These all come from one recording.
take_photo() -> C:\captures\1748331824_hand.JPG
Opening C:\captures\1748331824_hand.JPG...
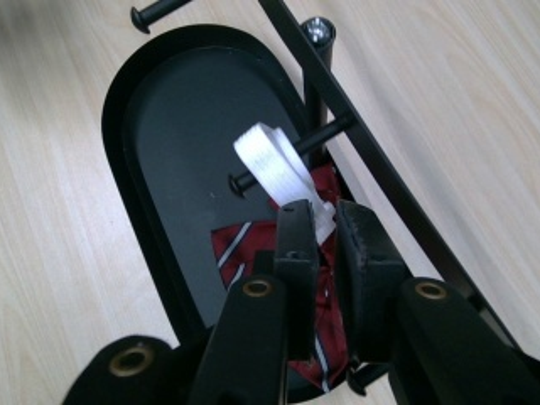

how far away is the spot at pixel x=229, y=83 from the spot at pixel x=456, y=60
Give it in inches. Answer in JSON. {"value_in": 7.7}
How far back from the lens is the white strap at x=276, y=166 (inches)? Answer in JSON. {"value_in": 4.2}
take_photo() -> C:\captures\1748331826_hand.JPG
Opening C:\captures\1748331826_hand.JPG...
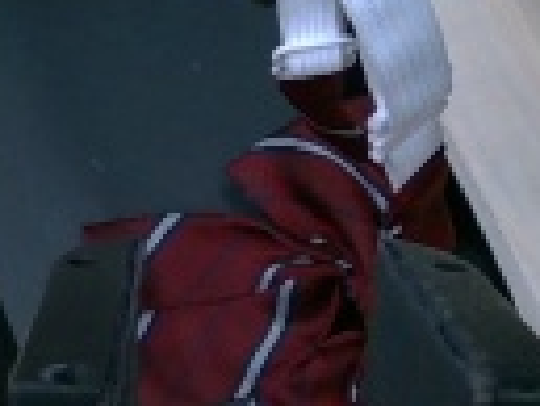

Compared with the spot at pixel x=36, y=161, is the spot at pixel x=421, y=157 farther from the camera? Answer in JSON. {"value": false}
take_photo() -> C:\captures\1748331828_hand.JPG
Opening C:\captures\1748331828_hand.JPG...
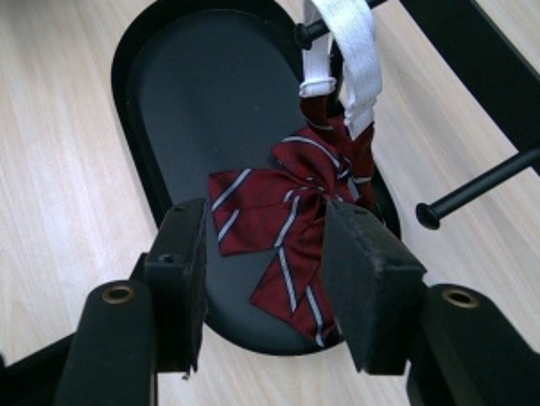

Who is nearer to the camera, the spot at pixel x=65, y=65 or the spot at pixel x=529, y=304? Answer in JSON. {"value": "spot at pixel x=529, y=304"}
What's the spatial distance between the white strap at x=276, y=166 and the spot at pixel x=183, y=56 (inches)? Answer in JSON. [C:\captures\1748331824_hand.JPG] {"value_in": 10.3}
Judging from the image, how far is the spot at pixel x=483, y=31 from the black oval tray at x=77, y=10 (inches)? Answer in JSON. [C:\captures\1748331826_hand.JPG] {"value_in": 5.6}
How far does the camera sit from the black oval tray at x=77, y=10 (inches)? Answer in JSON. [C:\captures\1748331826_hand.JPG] {"value_in": 12.7}
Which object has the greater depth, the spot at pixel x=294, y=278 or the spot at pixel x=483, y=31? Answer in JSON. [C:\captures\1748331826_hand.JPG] {"value": "spot at pixel x=483, y=31"}
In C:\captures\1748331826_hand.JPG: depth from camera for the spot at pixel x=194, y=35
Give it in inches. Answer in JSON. {"value_in": 12.6}
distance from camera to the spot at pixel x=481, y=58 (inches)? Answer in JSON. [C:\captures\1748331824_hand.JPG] {"value_in": 12.0}
